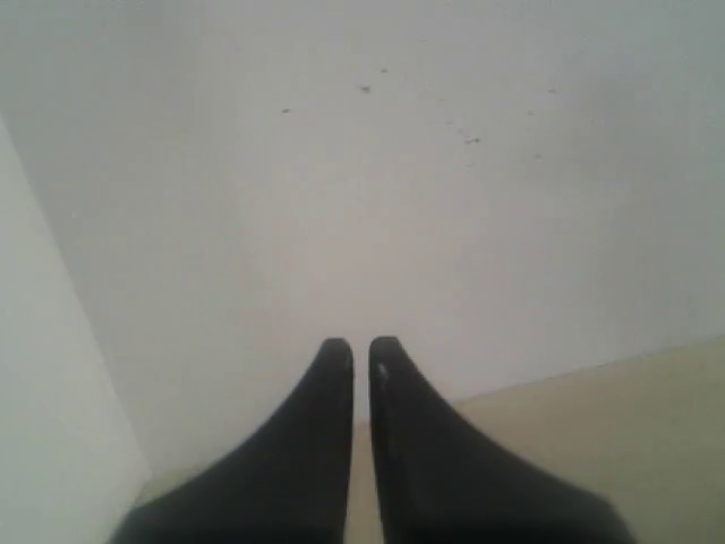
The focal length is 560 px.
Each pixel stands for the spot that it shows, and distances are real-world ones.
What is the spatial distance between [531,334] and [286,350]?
11.51 inches

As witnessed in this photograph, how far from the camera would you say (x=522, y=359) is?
0.680 metres

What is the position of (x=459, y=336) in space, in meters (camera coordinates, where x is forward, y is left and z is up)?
(0.660, -0.117, -0.105)

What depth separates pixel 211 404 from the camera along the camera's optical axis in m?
0.662

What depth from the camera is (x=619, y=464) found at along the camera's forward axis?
54.2 cm

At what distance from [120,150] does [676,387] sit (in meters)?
0.642

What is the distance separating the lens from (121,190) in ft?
1.841

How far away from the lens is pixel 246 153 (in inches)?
22.15

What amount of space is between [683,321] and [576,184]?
236 mm

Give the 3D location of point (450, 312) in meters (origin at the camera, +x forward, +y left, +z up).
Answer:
(0.647, -0.104, -0.076)

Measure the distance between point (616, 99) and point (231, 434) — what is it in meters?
0.574

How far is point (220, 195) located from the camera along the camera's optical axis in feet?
1.884

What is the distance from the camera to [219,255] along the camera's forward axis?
1.957ft

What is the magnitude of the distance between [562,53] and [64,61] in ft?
1.549

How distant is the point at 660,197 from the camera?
62.0cm

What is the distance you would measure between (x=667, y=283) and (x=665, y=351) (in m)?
0.089

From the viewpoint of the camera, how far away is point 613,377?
0.677 m

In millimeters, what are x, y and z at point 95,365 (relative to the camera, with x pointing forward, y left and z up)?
(615, 289, -130)
